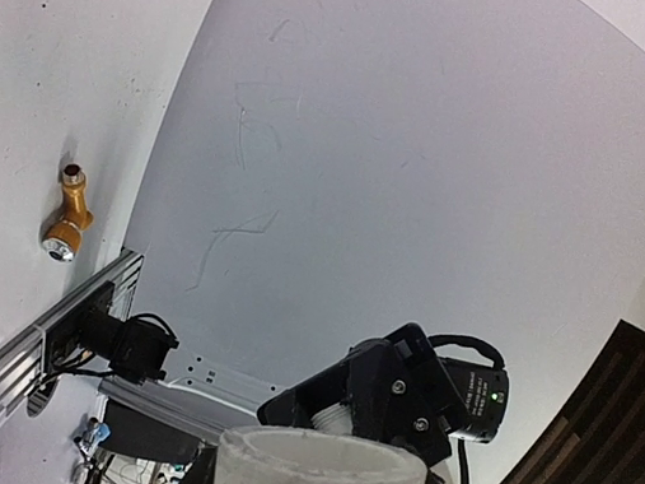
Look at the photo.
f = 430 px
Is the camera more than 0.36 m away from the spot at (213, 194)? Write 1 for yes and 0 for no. 1
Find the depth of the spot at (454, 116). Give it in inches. 26.1 in.
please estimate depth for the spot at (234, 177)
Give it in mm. 693 mm.
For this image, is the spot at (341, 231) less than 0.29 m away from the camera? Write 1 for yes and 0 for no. 0
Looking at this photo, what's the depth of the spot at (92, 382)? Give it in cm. 72.0 cm.
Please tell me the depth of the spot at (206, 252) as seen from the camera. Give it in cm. 73.0 cm.
